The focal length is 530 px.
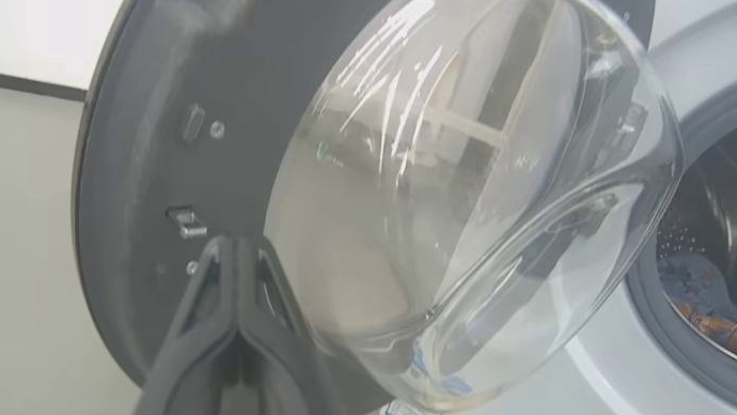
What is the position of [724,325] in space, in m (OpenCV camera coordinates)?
(0.359, 0.119, 0.624)

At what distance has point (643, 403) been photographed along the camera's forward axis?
0.597 metres

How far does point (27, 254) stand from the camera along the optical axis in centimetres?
78.0

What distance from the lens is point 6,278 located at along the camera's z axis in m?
0.721

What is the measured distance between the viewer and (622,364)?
1.959 ft

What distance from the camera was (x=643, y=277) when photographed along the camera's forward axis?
56.1 centimetres

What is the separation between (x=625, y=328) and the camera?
0.588m

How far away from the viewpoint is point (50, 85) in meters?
1.339

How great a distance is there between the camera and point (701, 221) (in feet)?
2.695

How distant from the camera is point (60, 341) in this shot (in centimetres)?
66.8
